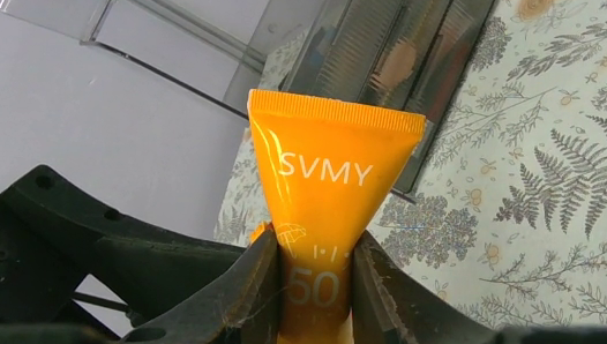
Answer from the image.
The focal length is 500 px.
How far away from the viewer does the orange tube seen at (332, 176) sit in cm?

12.6

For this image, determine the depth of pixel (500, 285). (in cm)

39.1

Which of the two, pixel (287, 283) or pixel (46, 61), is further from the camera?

pixel (46, 61)

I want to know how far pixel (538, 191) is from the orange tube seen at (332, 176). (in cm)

32.6

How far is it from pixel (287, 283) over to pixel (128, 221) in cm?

10.8

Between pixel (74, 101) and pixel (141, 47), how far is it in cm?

16.3

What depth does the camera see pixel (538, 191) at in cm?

39.6

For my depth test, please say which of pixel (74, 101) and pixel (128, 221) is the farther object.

pixel (74, 101)

